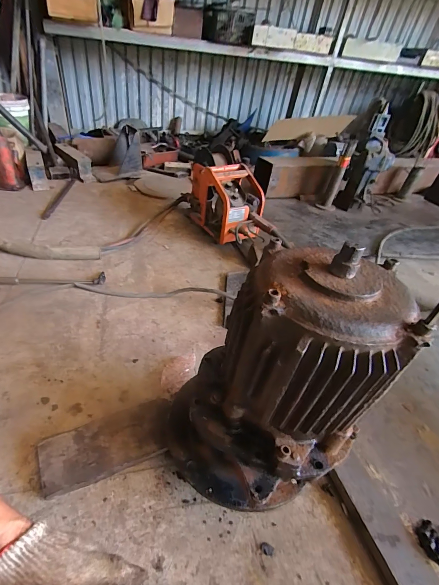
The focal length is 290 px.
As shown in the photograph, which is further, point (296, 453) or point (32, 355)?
point (32, 355)

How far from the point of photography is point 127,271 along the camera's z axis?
114.4cm

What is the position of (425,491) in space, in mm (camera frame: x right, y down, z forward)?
(430, 431, 625)

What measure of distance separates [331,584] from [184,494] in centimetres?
29.6

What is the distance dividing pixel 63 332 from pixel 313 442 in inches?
29.17

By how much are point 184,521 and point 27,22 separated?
2822 mm

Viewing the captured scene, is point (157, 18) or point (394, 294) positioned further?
point (157, 18)

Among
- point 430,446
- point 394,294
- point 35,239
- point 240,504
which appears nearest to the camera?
point 394,294

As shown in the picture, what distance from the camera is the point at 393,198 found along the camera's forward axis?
2.300m

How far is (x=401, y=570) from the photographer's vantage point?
501mm

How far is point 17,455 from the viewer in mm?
529

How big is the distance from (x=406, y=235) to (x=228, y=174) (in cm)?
104.3

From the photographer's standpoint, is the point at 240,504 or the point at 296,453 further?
the point at 240,504

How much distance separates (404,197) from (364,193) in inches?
23.66

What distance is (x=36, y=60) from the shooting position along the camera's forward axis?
201.9 centimetres

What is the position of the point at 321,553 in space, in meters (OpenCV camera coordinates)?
(0.186, 0.494, 0.512)

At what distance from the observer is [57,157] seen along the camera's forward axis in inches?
73.25

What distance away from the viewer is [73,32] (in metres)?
2.056

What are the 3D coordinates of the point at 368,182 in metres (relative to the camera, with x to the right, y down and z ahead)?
(0.835, -0.603, 1.898)

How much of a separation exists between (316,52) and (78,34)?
1649mm

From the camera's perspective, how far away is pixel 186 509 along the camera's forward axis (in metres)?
0.525

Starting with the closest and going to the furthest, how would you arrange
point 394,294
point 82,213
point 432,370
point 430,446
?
point 394,294
point 430,446
point 432,370
point 82,213

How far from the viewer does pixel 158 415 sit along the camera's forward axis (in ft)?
1.997
